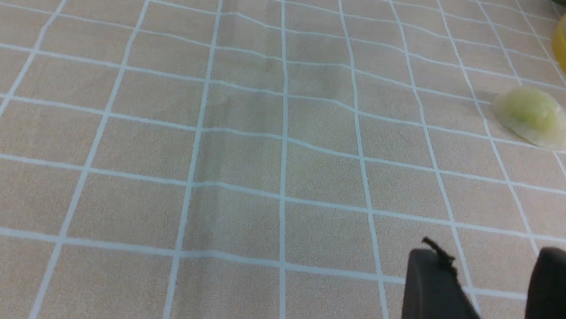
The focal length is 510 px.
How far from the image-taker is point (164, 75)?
302mm

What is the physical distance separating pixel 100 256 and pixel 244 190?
75 mm

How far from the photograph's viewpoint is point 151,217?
0.768 ft

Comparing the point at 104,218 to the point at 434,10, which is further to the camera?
the point at 434,10

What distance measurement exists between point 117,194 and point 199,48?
0.418 ft

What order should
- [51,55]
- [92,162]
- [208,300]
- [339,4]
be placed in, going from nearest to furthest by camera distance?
[208,300], [92,162], [51,55], [339,4]

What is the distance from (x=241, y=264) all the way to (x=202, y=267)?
1.8 centimetres

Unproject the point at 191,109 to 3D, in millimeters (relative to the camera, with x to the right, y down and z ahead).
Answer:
(-51, -28, 288)

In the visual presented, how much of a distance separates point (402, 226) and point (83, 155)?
0.537 feet

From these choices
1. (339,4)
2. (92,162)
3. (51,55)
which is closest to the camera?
(92,162)

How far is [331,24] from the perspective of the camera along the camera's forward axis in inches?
15.31

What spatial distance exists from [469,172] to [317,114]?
0.098 m

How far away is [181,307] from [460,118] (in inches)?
9.00

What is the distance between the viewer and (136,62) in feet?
0.996

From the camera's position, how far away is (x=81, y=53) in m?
0.297

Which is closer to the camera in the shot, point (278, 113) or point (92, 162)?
point (92, 162)

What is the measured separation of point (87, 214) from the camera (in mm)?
227

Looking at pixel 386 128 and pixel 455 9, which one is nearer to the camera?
pixel 386 128

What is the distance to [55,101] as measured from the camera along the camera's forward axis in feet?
0.877

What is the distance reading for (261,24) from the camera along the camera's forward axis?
0.365 meters

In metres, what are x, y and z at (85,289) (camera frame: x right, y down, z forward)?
(-0.078, 0.051, 0.204)

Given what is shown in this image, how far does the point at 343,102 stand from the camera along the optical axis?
0.327 meters

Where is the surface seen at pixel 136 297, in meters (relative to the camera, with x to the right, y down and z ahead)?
(-0.059, 0.055, 0.208)
